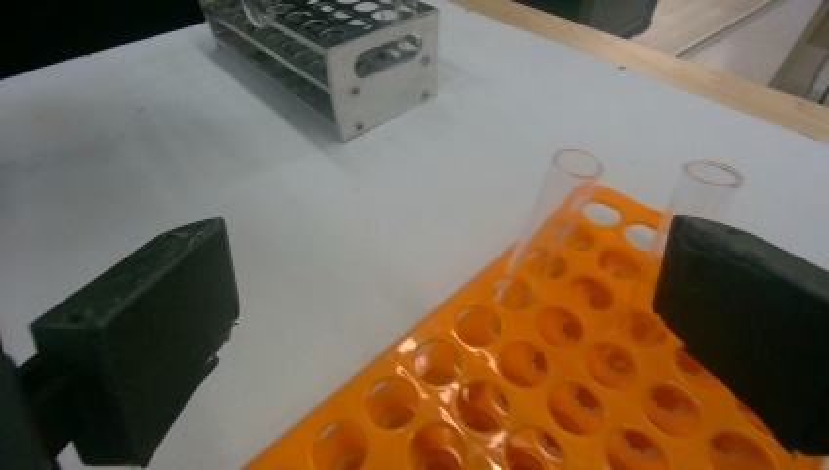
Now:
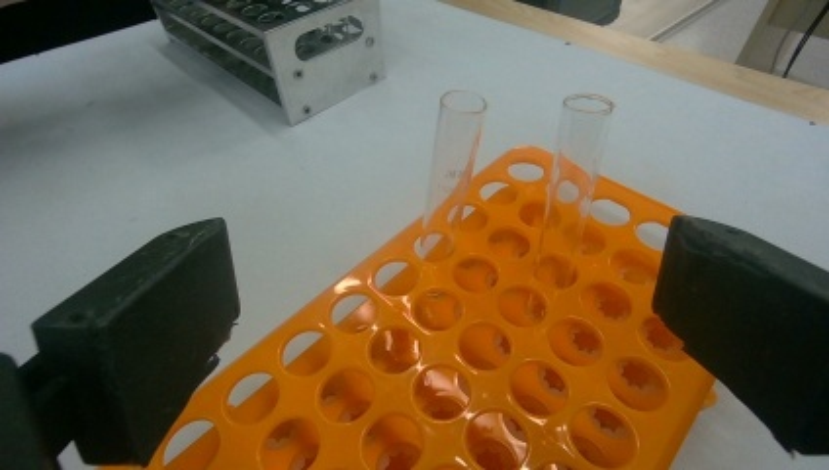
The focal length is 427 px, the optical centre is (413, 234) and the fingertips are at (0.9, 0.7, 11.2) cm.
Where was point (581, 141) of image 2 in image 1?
[702, 209]
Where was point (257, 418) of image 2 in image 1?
out of view
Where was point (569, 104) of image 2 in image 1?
[693, 172]
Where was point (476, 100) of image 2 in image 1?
[591, 162]
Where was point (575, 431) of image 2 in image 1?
out of view
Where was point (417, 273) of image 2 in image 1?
[498, 321]
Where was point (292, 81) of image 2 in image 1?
[348, 98]
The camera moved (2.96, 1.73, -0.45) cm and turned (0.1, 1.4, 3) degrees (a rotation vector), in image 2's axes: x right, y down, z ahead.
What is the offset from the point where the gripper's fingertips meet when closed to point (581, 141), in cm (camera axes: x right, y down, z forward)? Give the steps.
Match in image 1: (702, 209)
Lens distortion: small
Without the rotation = (702, 209) rotated by (-0.1, -1.4, -3) degrees = (685, 196)
Shift in x = 685 - 581 = 104 px
Pixels from centre = 685 - 413 = 272 px
Depth = (focal length * move right - pixels from centre * move ahead) / shift = (427 * 2.96 - 272 * (-0.45)) / 104 = (1263.92 - (-122.4)) / 104 = 1386.32 / 104 = 13.3 cm
Right of the camera = (x - centre x) * depth / focal length = (581 - 413) * 13.3 / 427 = 5.2 cm
Down from the camera = (y - centre y) * depth / focal length = (141 - 234) * 13.3 / 427 = -2.9 cm
Offset = (right, down, depth) - fingertips = (5.2, -2.9, 13.3) - (0.9, 0.7, 11.2) = (4.3, -3.6, 2.1) cm
Between the fingers? no
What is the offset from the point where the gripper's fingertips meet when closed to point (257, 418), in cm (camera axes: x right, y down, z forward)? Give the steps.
Match in image 1: out of view, so can't triangulate
Depth ≈ 14.3 cm
Right of the camera = (x - centre x) * depth / focal length = (257 - 413) * 14.3 / 427 = -5.2 cm
Down from the camera = (y - centre y) * depth / focal length = (418 - 234) * 14.3 / 427 = 6.2 cm
Offset = (right, down, depth) - fingertips = (-5.2, 6.2, 14.3) - (0.9, 0.7, 11.2) = (-6.1, 5.5, 3.1) cm
Between the fingers? no
